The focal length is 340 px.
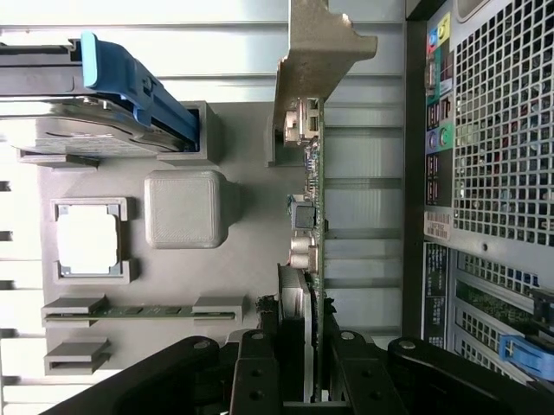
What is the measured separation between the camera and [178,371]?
0.090 meters

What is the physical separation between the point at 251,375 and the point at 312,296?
52mm

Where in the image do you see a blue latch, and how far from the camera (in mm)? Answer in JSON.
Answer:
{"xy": [130, 82], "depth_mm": 117}

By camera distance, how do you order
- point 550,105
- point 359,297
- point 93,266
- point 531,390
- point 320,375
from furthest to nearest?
1. point 359,297
2. point 93,266
3. point 550,105
4. point 320,375
5. point 531,390

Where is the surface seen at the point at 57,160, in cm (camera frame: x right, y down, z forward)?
(-14.4, -3.4, 22.3)

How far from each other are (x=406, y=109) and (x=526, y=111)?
10.1 cm

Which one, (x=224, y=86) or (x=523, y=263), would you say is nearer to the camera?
(x=523, y=263)

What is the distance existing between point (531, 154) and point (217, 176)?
136mm

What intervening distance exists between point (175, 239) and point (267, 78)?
183mm

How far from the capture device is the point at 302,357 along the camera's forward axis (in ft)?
0.390

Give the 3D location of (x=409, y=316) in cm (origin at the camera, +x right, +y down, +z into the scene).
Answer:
(10.1, 8.0, 25.7)

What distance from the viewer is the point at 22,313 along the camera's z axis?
277 mm

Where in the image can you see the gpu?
(314, 203)

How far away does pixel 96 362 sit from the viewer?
251 millimetres

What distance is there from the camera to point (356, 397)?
7.6 cm

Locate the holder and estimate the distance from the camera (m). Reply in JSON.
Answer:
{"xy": [222, 304], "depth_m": 0.248}

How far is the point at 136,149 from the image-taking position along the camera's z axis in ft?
0.689

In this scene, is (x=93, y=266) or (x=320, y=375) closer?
(x=320, y=375)

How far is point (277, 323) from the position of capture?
123mm

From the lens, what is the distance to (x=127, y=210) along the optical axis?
25.3 cm
